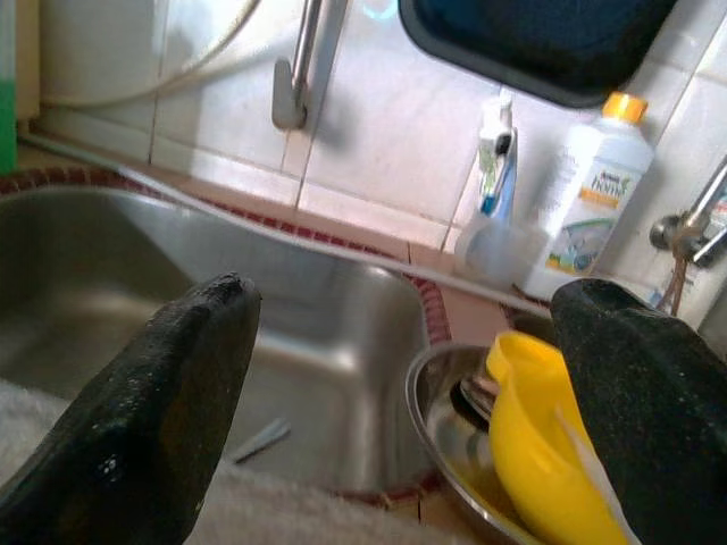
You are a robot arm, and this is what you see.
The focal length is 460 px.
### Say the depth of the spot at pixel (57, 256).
457 millimetres

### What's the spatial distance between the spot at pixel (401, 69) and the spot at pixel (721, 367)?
491 millimetres

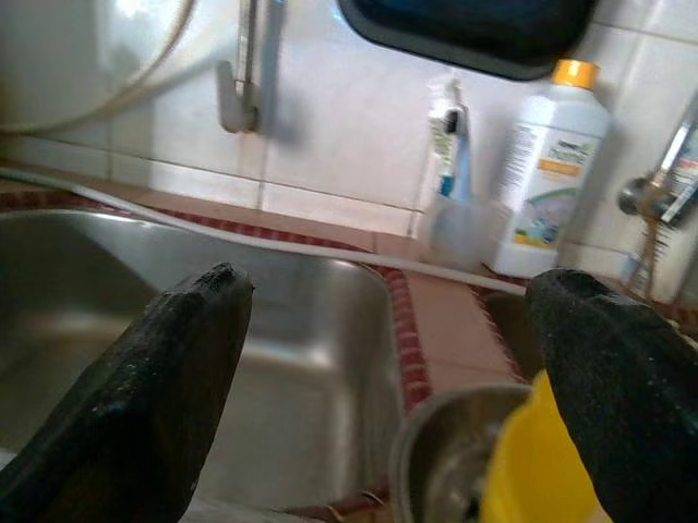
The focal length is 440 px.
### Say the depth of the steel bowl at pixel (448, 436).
197 millimetres

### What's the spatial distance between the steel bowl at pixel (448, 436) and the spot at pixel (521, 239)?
307 millimetres

